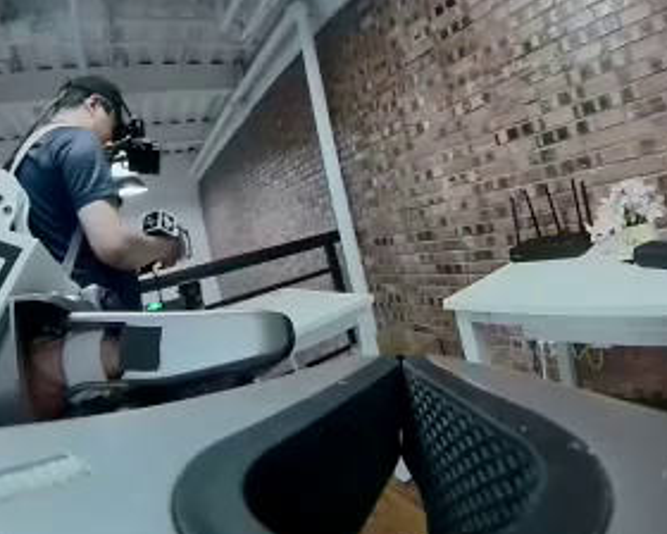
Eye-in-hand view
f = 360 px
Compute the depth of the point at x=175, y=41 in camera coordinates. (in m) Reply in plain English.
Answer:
About 2.84 m from the camera.
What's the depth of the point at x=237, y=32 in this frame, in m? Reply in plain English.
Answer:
Roughly 2.61 m.
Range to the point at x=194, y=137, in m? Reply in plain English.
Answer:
Roughly 5.01 m from the viewpoint.
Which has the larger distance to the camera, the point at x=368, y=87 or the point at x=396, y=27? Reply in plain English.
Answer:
The farther one is the point at x=368, y=87.
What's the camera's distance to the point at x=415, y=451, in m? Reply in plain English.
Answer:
0.11 m, roughly.
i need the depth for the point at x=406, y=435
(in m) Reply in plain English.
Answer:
I'd say 0.11 m.
